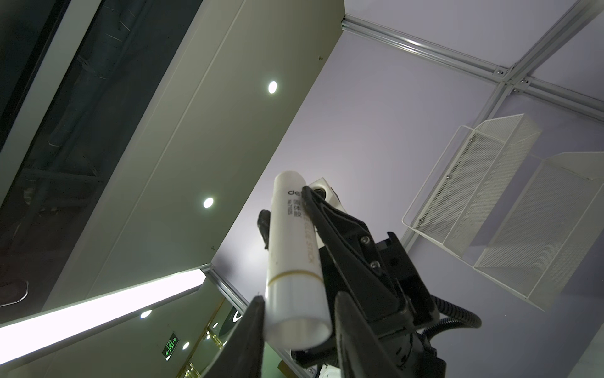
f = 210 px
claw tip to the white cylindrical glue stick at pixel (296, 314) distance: 0.03 m
